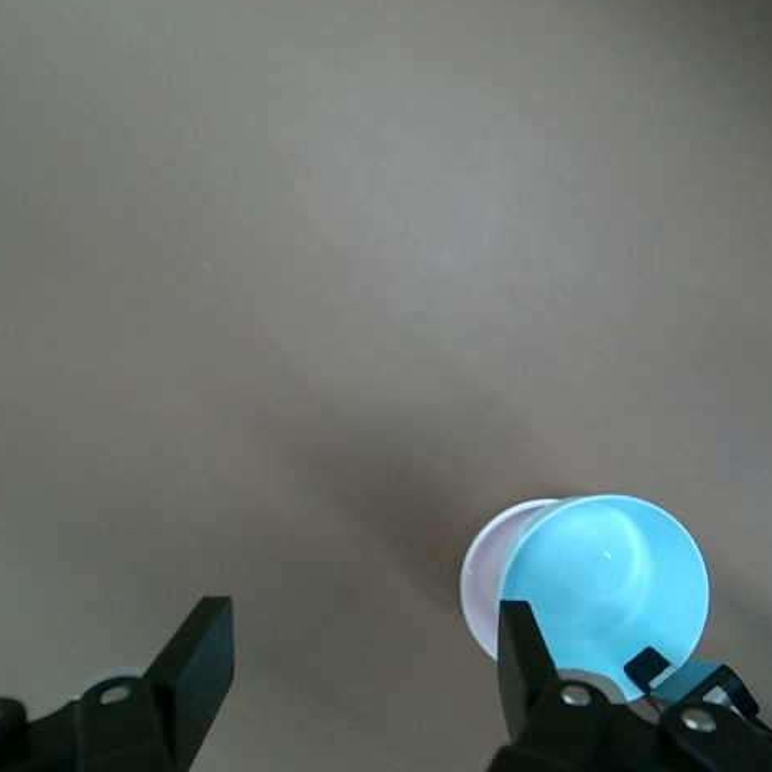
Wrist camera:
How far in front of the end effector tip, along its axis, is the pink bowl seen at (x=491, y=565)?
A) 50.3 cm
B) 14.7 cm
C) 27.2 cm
C) 27.2 cm
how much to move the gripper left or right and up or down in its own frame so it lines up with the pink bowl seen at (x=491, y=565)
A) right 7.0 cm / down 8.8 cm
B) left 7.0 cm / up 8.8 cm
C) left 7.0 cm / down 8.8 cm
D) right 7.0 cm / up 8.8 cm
A) right 7.0 cm / down 8.8 cm
